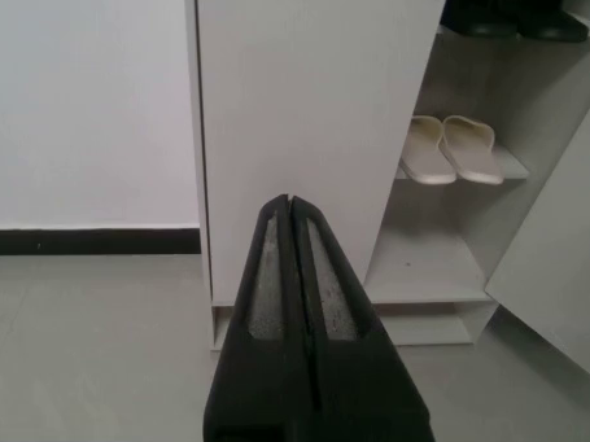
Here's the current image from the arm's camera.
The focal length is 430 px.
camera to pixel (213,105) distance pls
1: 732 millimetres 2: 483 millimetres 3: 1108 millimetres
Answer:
2
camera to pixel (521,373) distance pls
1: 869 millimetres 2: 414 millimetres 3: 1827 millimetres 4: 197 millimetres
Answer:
1
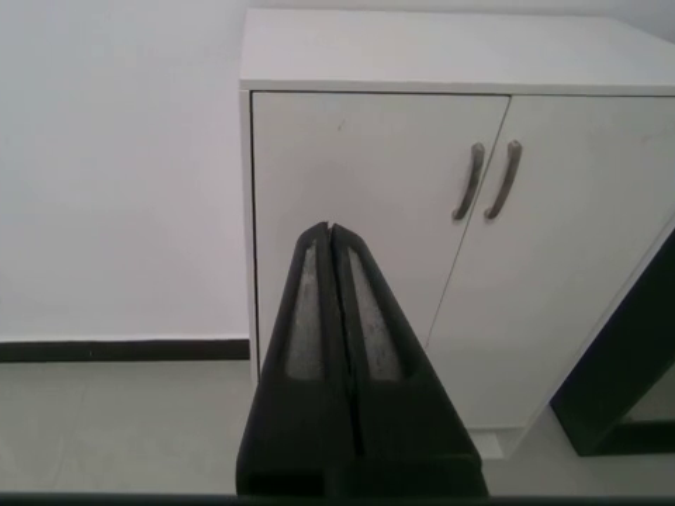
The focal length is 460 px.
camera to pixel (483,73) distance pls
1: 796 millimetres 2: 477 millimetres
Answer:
2
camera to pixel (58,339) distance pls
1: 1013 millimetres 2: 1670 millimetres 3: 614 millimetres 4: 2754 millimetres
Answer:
1
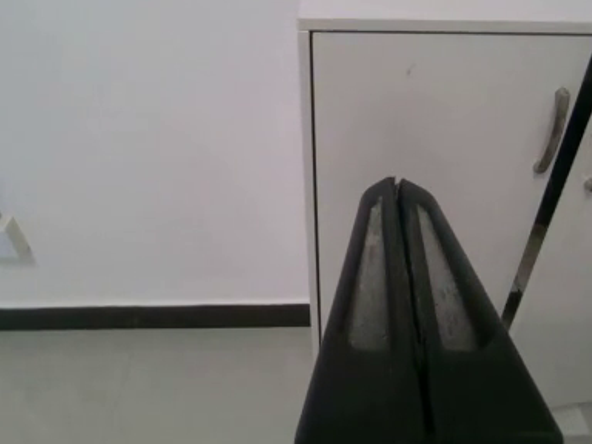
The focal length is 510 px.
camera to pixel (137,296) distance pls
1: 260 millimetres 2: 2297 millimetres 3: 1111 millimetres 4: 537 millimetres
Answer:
3
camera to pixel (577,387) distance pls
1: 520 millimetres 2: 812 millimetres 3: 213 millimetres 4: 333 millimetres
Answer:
2
